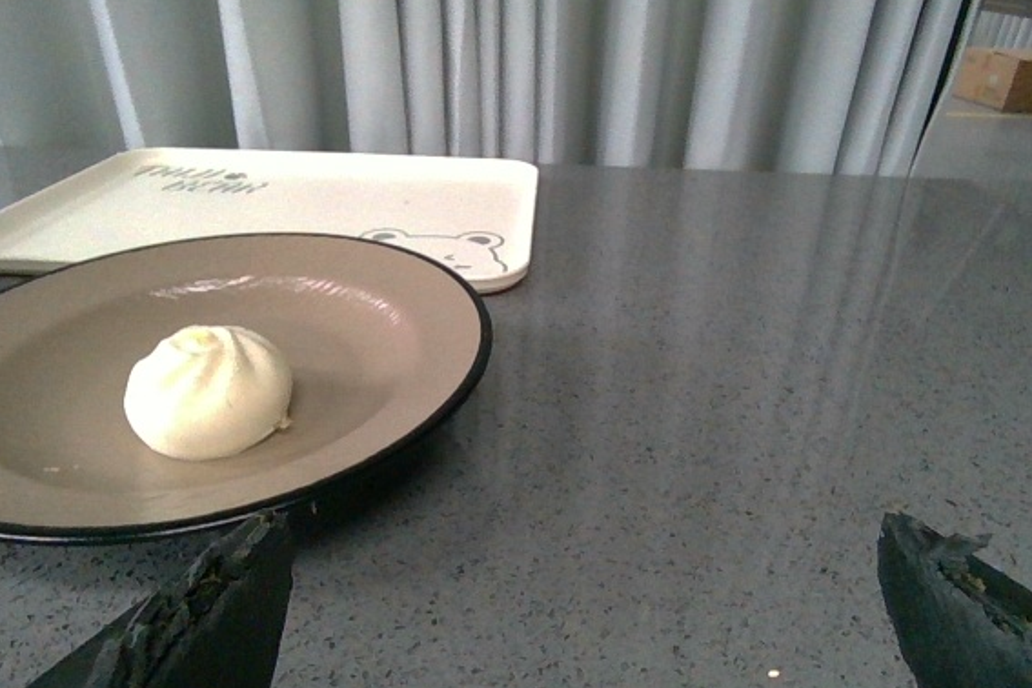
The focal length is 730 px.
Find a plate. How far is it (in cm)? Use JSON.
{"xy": [39, 457], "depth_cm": 25.5}
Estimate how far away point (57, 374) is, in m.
0.300
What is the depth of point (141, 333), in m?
0.335
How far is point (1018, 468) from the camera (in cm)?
30.2
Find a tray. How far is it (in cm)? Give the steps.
Position in the image: (459, 212)
Edge pixels: (7, 207), (531, 227)
Apparent size = √((531 - 7)² + (227 - 207)²) = 524 px
Physical size ≈ 38.6 cm
Distance from the camera = focal length · physical size / apparent size = 730 · 38.6 / 524 = 53.8 cm
